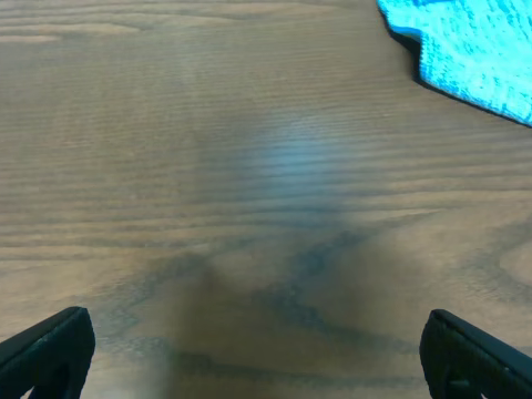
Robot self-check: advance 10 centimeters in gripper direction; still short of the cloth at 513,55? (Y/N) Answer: Y.
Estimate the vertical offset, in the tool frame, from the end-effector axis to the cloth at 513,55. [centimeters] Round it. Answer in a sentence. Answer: In the end effector frame, the vertical misalignment between the approach axis and the cloth at 513,55 is 5 centimeters up.
